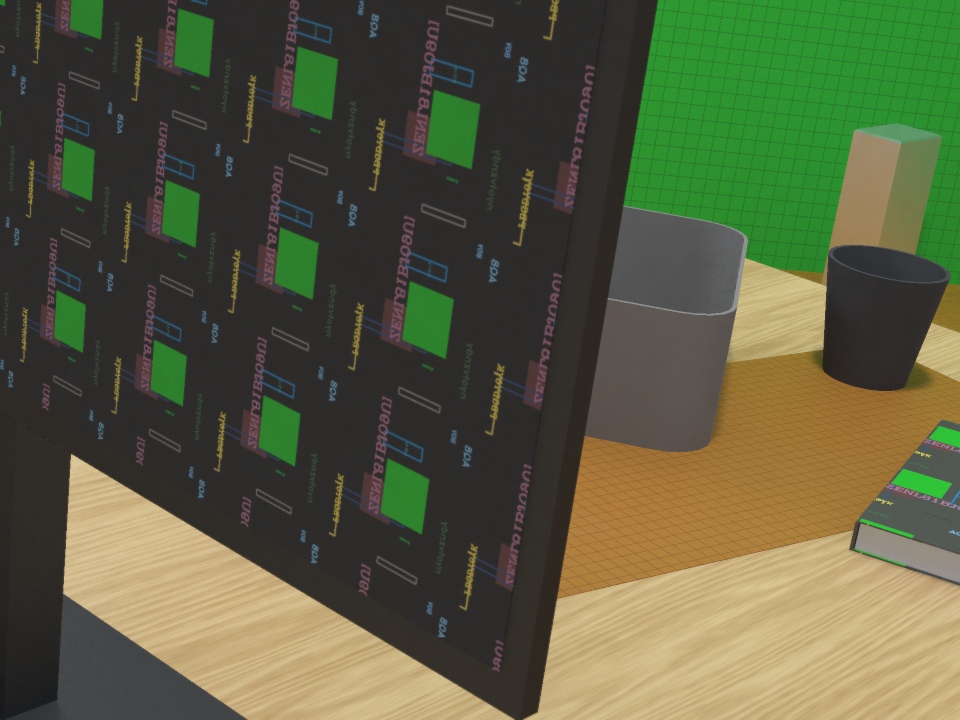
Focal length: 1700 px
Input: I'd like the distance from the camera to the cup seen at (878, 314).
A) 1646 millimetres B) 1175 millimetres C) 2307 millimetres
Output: B) 1175 millimetres
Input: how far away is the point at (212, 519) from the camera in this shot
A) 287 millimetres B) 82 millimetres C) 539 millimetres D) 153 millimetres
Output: C) 539 millimetres
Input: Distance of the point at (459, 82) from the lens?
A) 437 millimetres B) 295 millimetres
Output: A) 437 millimetres
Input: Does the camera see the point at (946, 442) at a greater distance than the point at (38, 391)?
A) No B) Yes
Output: B) Yes
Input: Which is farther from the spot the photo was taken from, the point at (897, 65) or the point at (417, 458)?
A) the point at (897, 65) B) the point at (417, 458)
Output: A) the point at (897, 65)
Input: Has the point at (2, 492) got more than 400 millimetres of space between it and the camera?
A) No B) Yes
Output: B) Yes
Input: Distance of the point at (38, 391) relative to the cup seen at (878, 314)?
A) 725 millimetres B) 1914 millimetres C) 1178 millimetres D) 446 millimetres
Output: A) 725 millimetres
